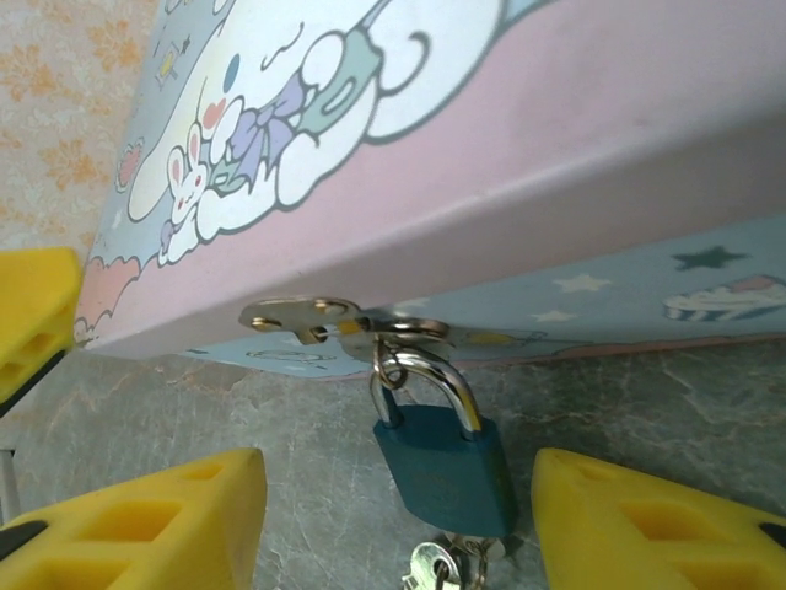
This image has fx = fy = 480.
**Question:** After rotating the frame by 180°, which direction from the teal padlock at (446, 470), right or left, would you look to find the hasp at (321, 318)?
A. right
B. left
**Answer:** A

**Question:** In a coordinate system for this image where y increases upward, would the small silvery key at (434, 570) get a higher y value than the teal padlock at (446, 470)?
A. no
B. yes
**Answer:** A

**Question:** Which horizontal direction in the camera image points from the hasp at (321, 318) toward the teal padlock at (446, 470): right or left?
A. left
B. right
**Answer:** B

